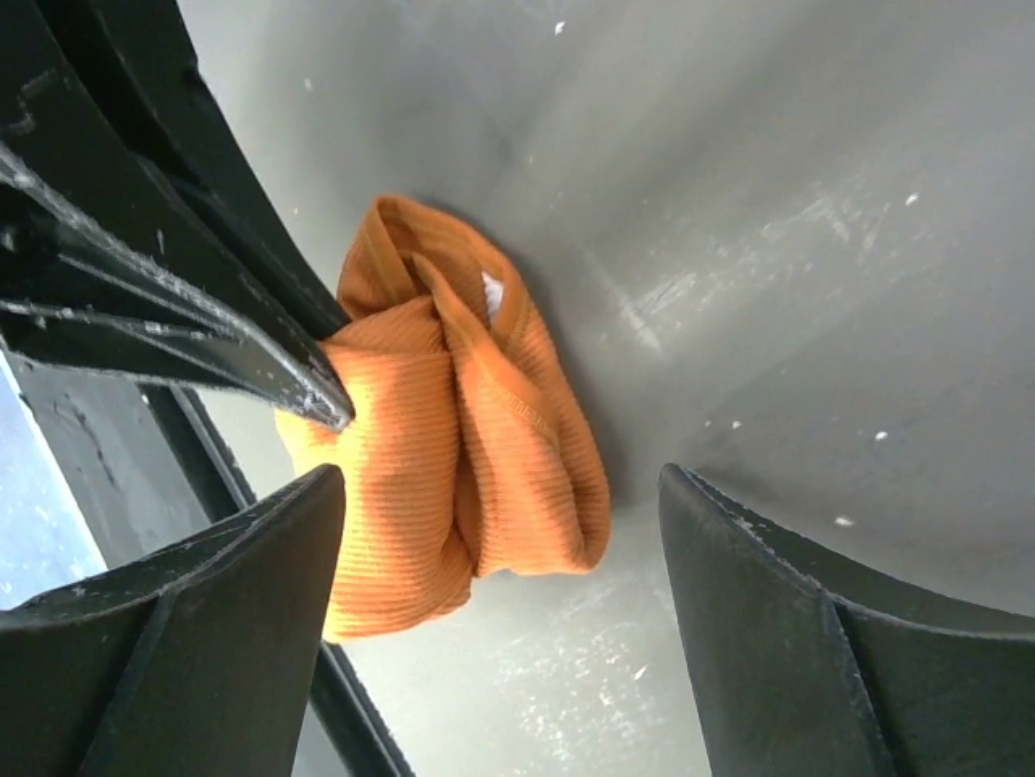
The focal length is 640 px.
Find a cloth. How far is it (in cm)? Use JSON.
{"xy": [469, 460], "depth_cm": 16.9}
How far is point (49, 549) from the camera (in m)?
0.406
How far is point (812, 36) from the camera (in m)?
0.121
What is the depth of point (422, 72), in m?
0.175
